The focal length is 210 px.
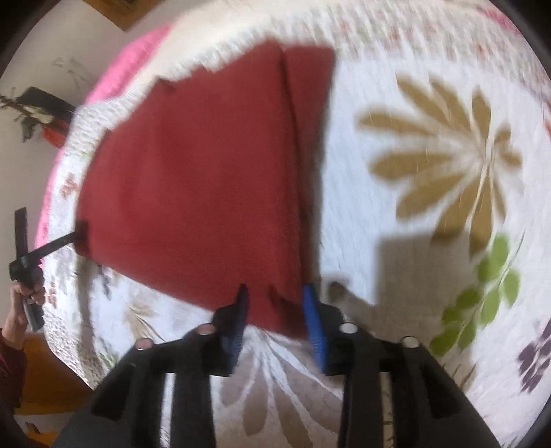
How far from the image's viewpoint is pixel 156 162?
0.718 feet

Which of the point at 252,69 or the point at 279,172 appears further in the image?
the point at 252,69

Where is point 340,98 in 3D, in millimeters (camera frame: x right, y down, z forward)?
(53, -112, 143)

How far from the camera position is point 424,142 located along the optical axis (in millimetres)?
109

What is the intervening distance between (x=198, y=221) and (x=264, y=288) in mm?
86

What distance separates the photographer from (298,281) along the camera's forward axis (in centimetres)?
14.5

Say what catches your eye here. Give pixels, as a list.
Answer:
- dark red sleeve (10,365)

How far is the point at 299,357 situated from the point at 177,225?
0.162 meters

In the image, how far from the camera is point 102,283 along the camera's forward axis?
0.274m

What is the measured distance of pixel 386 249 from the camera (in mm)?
127

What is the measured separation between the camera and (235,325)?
0.088 meters

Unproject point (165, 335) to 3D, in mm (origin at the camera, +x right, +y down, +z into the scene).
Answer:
(-122, 112, 194)

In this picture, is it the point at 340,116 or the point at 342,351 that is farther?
the point at 340,116

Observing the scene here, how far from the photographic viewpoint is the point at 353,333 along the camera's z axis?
0.077 meters

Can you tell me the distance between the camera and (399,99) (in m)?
0.115

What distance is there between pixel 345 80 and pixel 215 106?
5.42 inches

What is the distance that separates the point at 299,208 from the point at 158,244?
152 millimetres
